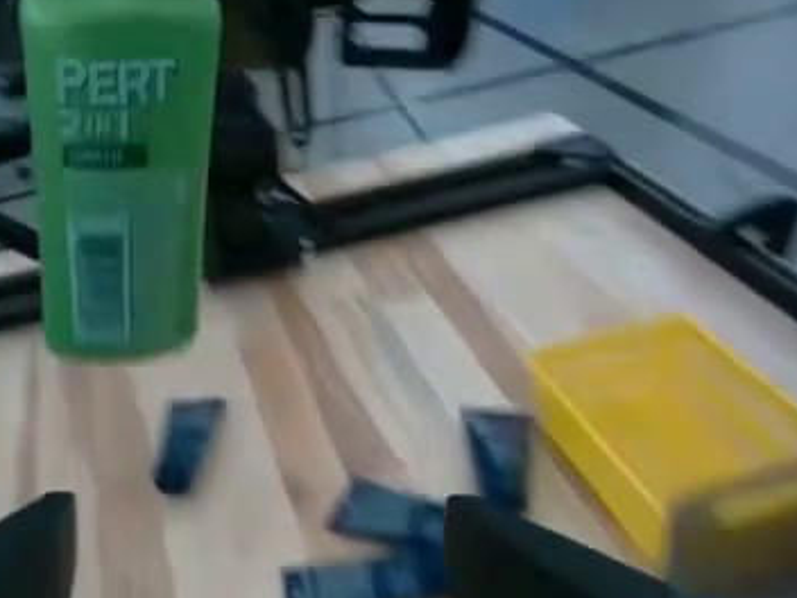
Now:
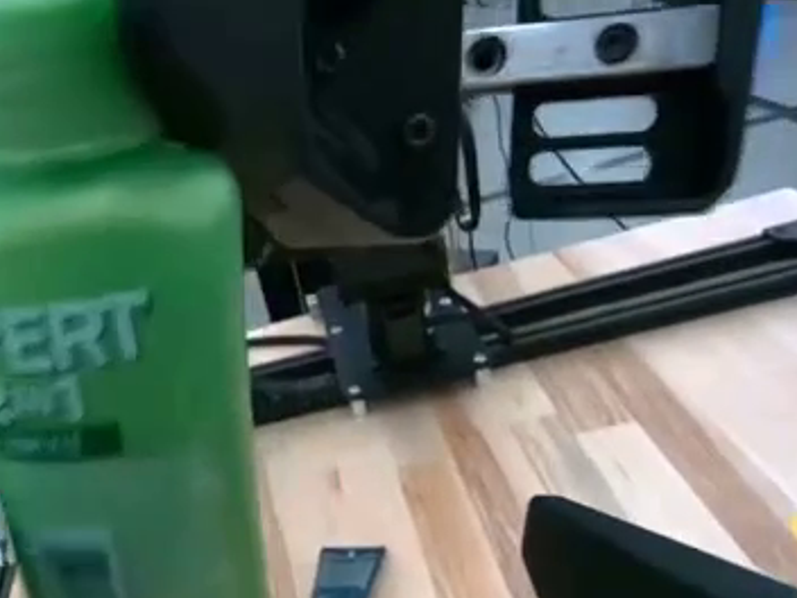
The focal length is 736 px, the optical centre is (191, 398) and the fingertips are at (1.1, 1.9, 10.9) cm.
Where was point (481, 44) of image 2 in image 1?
out of view
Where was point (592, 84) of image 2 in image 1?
out of view
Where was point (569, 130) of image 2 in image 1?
[375, 9]
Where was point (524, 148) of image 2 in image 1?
[348, 15]
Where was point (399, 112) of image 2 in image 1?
out of view
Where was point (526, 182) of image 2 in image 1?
[349, 42]
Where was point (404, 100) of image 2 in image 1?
out of view
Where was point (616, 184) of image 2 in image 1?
[405, 52]
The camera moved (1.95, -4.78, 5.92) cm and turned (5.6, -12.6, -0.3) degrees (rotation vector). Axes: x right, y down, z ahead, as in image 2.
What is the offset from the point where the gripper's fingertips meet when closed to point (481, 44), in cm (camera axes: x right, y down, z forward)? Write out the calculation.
Same point in image 1: out of view, so can't triangulate
Depth ≈ 12.9 cm
Right of the camera = (x - centre x) · depth / focal length = (481 - 191) · 12.9 / 736 = 5.1 cm
Down from the camera = (y - centre y) · depth / focal length = (44 - 398) · 12.9 / 736 = -6.2 cm
From the fingertips = (right, down, depth) - fingertips = (5.1, -6.2, 12.9) - (1.1, 1.9, 10.9) = (4.0, -8.1, 2.0) cm
Would closing now pinch that exact spot? no
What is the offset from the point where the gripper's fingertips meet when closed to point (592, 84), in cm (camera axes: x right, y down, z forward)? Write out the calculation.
Same point in image 1: out of view, so can't triangulate
Depth ≈ 13.4 cm
Right of the camera = (x - centre x) · depth / focal length = (592 - 191) · 13.4 / 736 = 7.3 cm
Down from the camera = (y - centre y) · depth / focal length = (84 - 398) · 13.4 / 736 = -5.7 cm
From the fingertips = (right, down, depth) - fingertips = (7.3, -5.7, 13.4) - (1.1, 1.9, 10.9) = (6.2, -7.6, 2.5) cm
Would closing now pinch that exact spot? no
